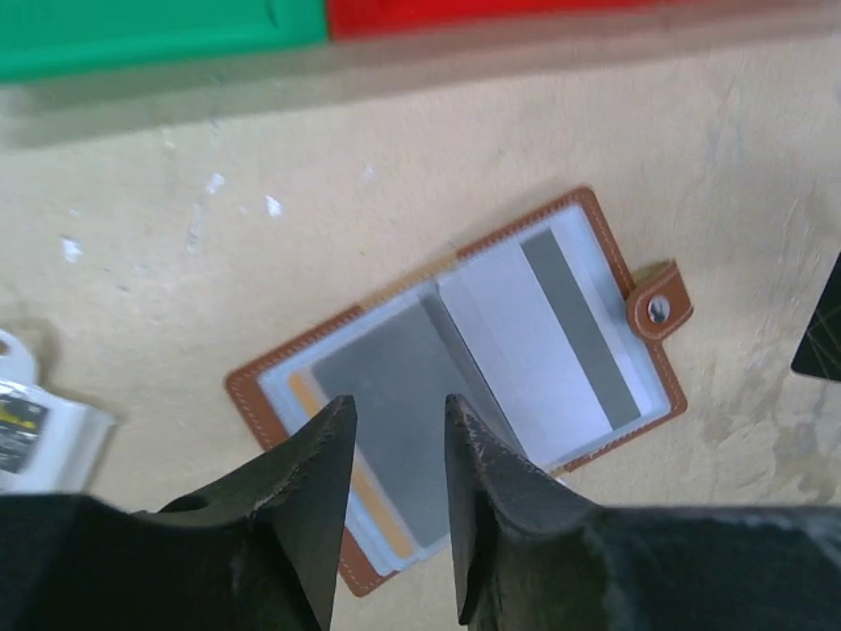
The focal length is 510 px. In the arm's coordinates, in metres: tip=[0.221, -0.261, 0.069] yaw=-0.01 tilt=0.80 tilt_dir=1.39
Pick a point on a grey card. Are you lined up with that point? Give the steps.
Grey card: pixel (388, 362)
Spot straight below the gripper: (382, 378)
Error right in the picture ≈ 0.002 m
Error up in the picture ≈ 0.007 m
Picture right, in the arm's axes = (cos(yaw), sin(yaw)) = (cos(-0.01), sin(-0.01)) = (1.000, -0.010)
Picture up, in the arm's axes = (-sin(yaw), cos(yaw)) = (0.010, 1.000)
Move = error right × picture right + error up × picture up = 0.002 × (1.000, -0.010) + 0.007 × (0.010, 1.000) = (0.002, 0.007) m
Goal = tip + move = (0.221, -0.261) + (0.002, 0.007) = (0.223, -0.254) m
Distance to move = √(0.002² + 0.007²) = 0.007 m
Lined up (within 0.02 m)? 0.007 < 0.02, so yes
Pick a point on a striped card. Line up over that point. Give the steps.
Striped card: pixel (513, 330)
Spot straight below the gripper: (382, 378)
Error right in the picture ≈ 0.052 m
Error up in the picture ≈ 0.019 m
Picture right, in the arm's axes = (cos(yaw), sin(yaw)) = (cos(-0.01), sin(-0.01)) = (1.000, -0.010)
Picture up, in the arm's axes = (-sin(yaw), cos(yaw)) = (0.010, 1.000)
Move = error right × picture right + error up × picture up = 0.052 × (1.000, -0.010) + 0.019 × (0.010, 1.000) = (0.052, 0.018) m
Goal = tip + move = (0.221, -0.261) + (0.052, 0.018) = (0.273, -0.243) m
Distance to move = √(0.052² + 0.018²) = 0.055 m
Lined up to begin with (within 0.02 m)? 0.055 ≥ 0.02, so no
